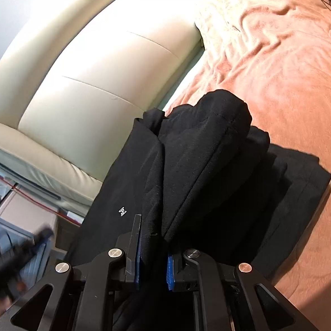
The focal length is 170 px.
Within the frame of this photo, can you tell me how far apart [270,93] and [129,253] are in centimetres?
26.7

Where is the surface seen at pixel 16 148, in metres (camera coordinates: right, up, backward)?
(-0.478, 0.068, -0.407)

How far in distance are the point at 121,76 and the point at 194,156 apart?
1.689 feet

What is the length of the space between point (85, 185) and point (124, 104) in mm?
293

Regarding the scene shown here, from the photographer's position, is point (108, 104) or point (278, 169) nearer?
point (278, 169)

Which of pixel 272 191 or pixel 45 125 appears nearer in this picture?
pixel 272 191

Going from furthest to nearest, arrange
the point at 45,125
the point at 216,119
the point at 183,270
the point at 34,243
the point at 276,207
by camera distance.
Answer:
the point at 45,125, the point at 34,243, the point at 276,207, the point at 216,119, the point at 183,270

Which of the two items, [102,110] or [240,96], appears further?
[102,110]

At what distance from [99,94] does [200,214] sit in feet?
1.70

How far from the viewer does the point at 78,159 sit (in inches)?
20.23

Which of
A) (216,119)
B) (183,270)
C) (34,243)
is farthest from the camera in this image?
(34,243)

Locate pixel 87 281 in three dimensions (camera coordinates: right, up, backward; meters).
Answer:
(-0.031, -0.047, -0.055)

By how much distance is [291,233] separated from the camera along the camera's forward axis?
101 millimetres

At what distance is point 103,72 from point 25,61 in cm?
34.5

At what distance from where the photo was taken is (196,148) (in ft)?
0.32

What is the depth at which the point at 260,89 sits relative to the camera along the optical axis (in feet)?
0.74

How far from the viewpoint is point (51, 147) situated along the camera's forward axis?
1.556 feet

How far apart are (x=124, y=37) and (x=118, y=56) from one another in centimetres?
8.9

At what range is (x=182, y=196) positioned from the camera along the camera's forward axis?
0.09 m

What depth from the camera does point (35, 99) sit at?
438 mm

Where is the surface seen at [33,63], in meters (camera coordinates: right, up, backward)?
(-0.478, 0.399, -0.420)

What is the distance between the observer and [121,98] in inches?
20.26

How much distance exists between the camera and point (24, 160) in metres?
0.42
